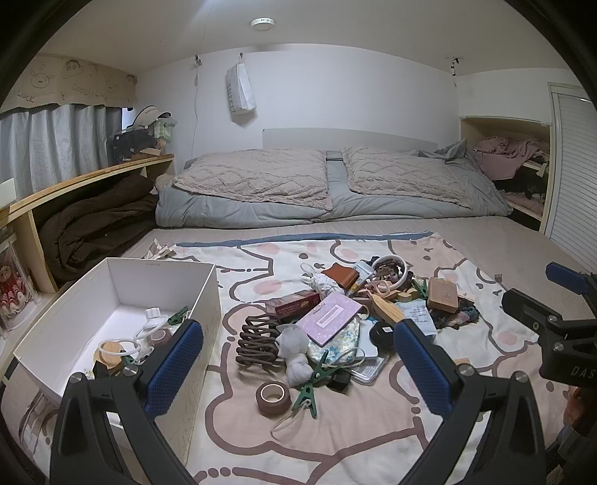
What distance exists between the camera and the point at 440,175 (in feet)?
3.210

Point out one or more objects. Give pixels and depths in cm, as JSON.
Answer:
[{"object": "white box", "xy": [123, 284], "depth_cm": 38.2}, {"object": "printed blanket", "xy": [373, 429], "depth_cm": 20.2}, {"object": "tape roll", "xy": [273, 398], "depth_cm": 24.1}]

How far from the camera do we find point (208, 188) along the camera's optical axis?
870 millimetres

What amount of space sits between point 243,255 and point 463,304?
54.5cm

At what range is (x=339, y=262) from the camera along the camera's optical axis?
1.901 feet

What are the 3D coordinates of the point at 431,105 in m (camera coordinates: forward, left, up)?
(1.087, -0.902, 1.008)

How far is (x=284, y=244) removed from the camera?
64.6cm

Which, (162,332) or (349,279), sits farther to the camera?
(349,279)

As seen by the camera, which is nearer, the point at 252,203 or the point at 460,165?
the point at 252,203

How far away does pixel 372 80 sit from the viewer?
1.024 metres

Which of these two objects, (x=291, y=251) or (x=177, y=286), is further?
(x=291, y=251)

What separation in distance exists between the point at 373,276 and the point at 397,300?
2.84 inches

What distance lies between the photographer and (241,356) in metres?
0.281

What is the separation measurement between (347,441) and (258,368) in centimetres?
16.4

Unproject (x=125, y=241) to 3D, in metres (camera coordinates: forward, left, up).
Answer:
(0.636, 0.593, 0.050)

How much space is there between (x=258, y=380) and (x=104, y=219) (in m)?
0.655

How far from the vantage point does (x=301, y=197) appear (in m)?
0.927

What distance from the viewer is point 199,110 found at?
1.054 meters
